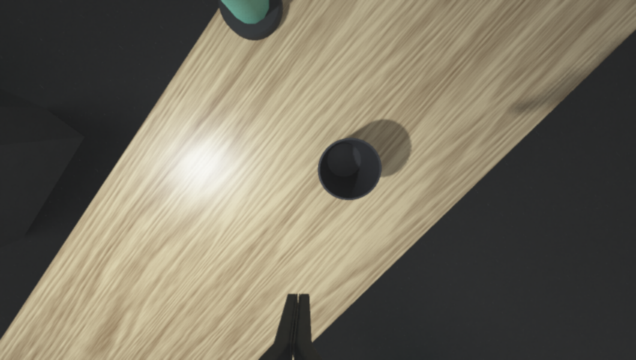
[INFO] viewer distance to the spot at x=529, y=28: 15.3 in.
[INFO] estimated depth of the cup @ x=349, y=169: 17.2 in.
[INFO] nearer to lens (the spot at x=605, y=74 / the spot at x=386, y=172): The spot at x=386, y=172.
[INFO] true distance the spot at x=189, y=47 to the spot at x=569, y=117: 67.4 in.
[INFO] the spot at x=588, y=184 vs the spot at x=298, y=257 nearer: The spot at x=298, y=257.
